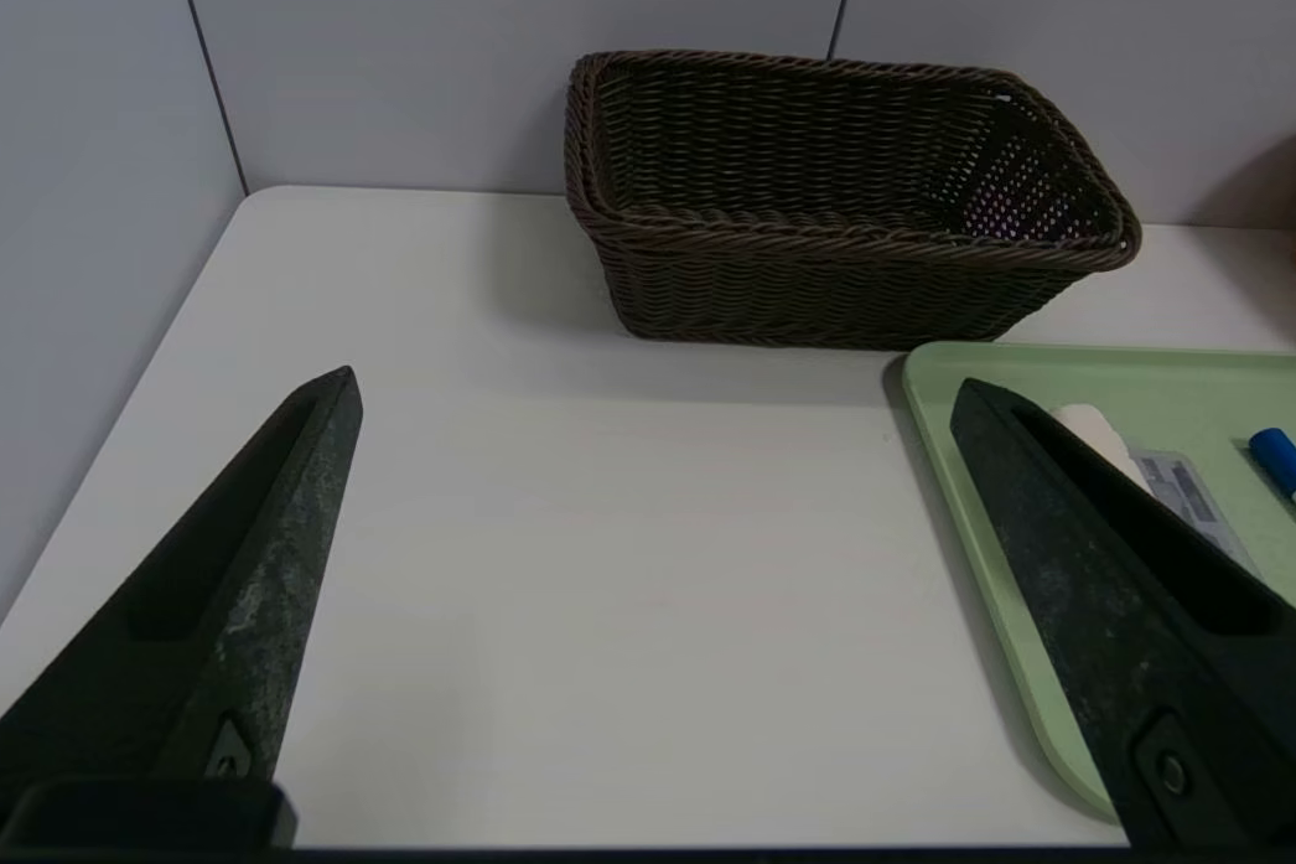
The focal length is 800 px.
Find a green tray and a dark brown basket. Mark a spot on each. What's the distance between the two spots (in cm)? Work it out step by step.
Green tray: at (1185, 401), depth ≈ 45.8 cm
Dark brown basket: at (822, 202), depth ≈ 56.2 cm
Difference in the image plane ≈ 23.1 cm
Depth difference = 56.2 − 45.8 = 10.4 cm
Straight-line distance = √(difference in the image plane² + depth difference²) = √(23.1² + 10.4²) = 25.3 cm
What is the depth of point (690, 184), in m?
0.553
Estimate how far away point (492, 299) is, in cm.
49.8
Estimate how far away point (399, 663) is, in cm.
32.9
